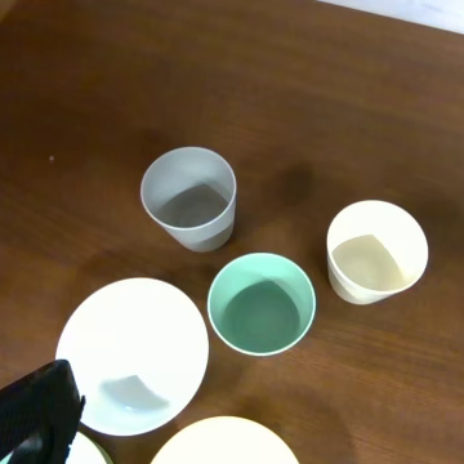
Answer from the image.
As pictured, is the green cup at (262, 291) to the left or the right of the gripper fingers?
[a] left
[b] right
=> a
Given that the green cup at (262, 291) won't move, must the grey cup at (187, 184) go left or right to reach it?
[a] right
[b] left
=> a
With the green cup at (262, 291) as the reference, is the white bowl at (133, 346) to its left or right in the image?
[a] right
[b] left
=> b
Is it true that advancing the gripper 200 millimetres would make its fingertips overshoot the grey cup at (187, 184)?
[a] Yes
[b] No
=> b
Should the green cup at (262, 291) go down or up in the frame in order to reach the grey cup at (187, 184)?
[a] up
[b] down
=> a
